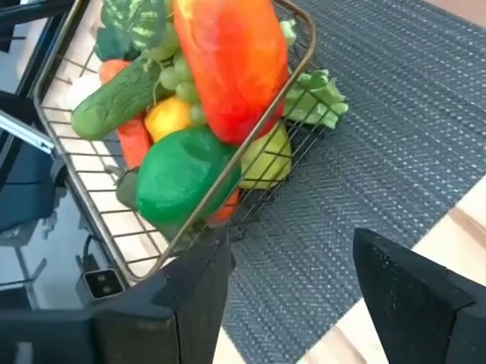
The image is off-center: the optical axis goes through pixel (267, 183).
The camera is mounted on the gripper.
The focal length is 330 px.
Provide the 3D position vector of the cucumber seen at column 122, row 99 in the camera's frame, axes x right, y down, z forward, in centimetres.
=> (-11.0, -6.7, 25.8)
